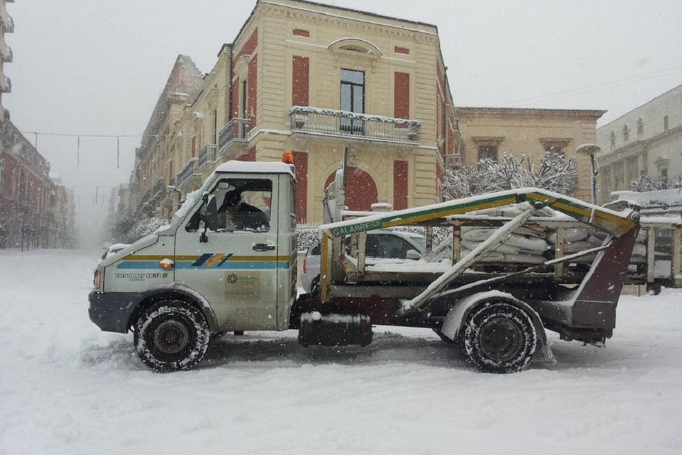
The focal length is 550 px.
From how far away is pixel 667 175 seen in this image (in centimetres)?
4316

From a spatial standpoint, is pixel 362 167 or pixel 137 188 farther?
pixel 137 188

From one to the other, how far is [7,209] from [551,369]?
5180 centimetres

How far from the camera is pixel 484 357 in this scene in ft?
18.7

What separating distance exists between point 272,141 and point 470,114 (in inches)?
725

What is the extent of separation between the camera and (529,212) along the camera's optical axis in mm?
5637

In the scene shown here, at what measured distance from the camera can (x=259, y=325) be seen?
587cm

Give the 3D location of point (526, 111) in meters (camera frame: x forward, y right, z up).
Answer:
(34.22, 11.55, 7.25)

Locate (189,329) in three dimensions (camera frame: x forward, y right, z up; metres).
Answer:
(5.80, -1.61, -1.08)

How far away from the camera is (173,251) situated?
5828 mm

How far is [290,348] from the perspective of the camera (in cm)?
712

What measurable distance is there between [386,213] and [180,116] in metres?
37.1

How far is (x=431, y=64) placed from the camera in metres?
23.0

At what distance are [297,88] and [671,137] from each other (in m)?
35.5

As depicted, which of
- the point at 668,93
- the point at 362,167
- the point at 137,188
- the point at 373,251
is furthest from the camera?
the point at 137,188

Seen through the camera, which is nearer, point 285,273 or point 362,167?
point 285,273

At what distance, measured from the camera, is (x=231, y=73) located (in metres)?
24.5

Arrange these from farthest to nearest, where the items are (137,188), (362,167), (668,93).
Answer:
(137,188) → (668,93) → (362,167)

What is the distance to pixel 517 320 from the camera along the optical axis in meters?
5.72

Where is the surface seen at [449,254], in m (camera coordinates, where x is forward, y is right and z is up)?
(6.81, 1.34, -0.33)

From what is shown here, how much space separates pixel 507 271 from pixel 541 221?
69 cm

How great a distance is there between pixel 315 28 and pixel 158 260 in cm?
1732

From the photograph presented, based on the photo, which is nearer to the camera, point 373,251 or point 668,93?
point 373,251
